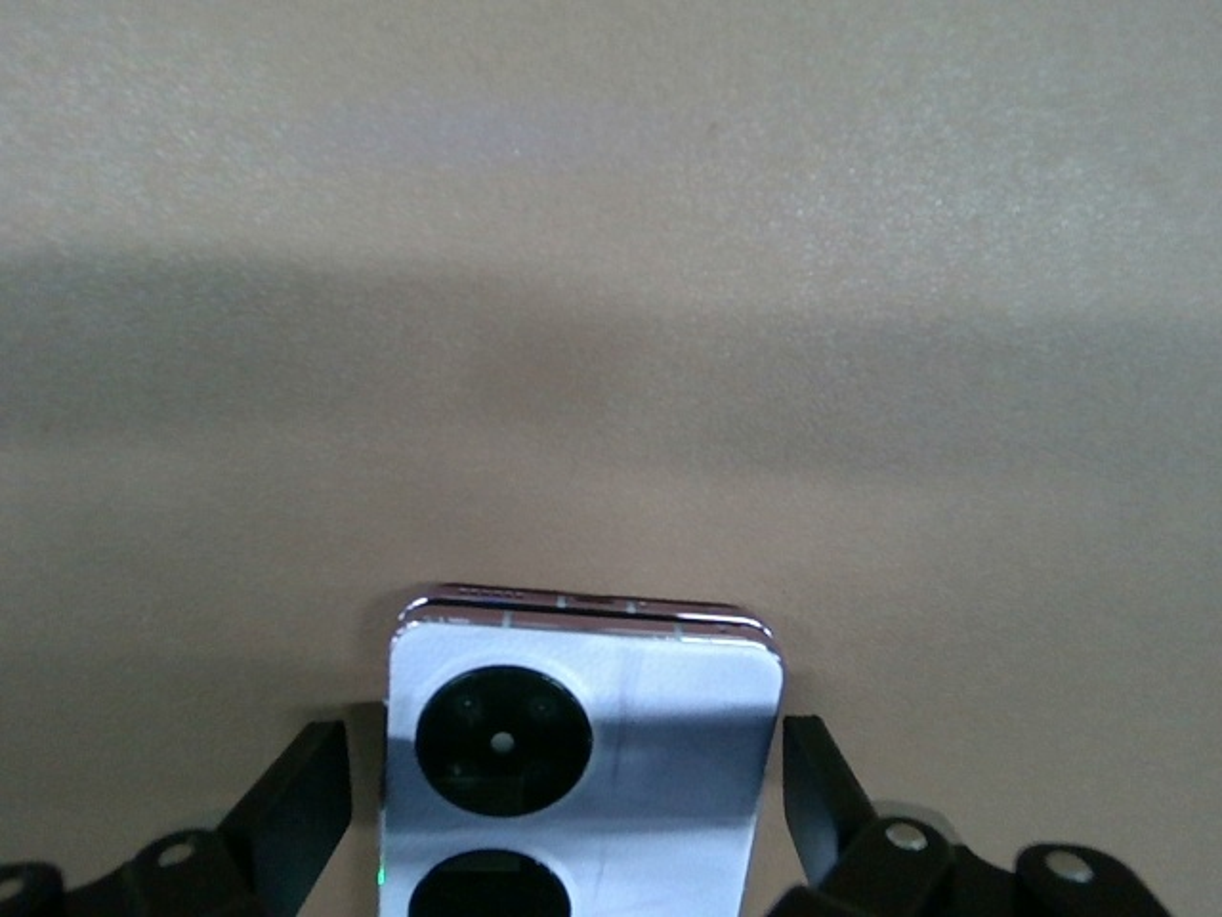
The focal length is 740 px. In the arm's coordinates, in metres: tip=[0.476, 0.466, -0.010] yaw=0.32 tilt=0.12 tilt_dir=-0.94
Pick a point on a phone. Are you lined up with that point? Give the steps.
Phone: pixel (579, 740)
Going straight down, the gripper lands at: (567, 730)
Error right in the picture ~ 0.002 m
Error up in the picture ~ 0.016 m
Picture right, in the arm's axes = (cos(yaw), sin(yaw)) = (cos(0.32), sin(0.32)) = (0.949, 0.315)
Picture up, in the arm's axes = (-sin(yaw), cos(yaw)) = (-0.315, 0.949)
Move = error right * picture right + error up * picture up = 0.002 * (0.949, 0.315) + 0.016 * (-0.315, 0.949) = (-0.003, 0.016) m
Goal = tip + move = (0.476, 0.466) + (-0.003, 0.016) = (0.473, 0.482) m
Length of the move = sqrt((-0.003)**2 + 0.016**2) = 0.016 m
Lined up (within 0.02 m)? 0.016 < 0.02, so yes
